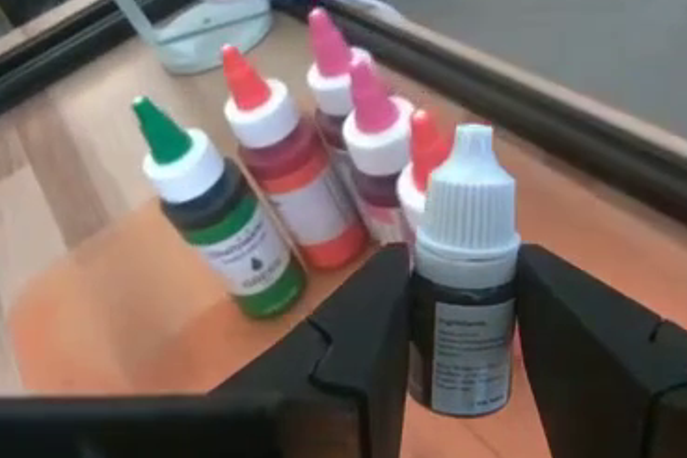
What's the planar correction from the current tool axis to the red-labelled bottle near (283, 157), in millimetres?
You'd move 59 mm left and 28 mm down.
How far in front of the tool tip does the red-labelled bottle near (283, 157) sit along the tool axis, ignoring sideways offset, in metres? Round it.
About 0.13 m.
